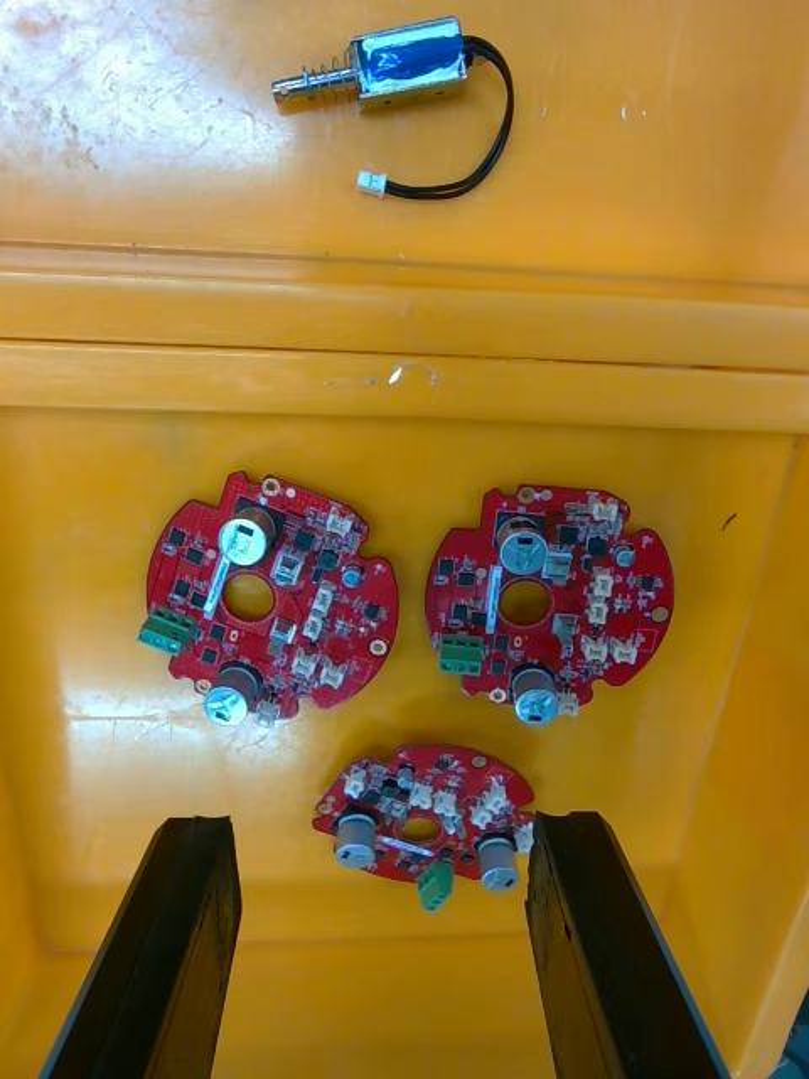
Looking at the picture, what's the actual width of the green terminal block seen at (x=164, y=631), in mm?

I'd say 17 millimetres.

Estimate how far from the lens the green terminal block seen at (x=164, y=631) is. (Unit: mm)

It's 237 millimetres away.

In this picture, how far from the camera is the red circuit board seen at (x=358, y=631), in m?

Its depth is about 0.239 metres.

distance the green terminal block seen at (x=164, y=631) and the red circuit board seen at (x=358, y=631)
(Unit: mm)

Best guess: 70 millimetres.

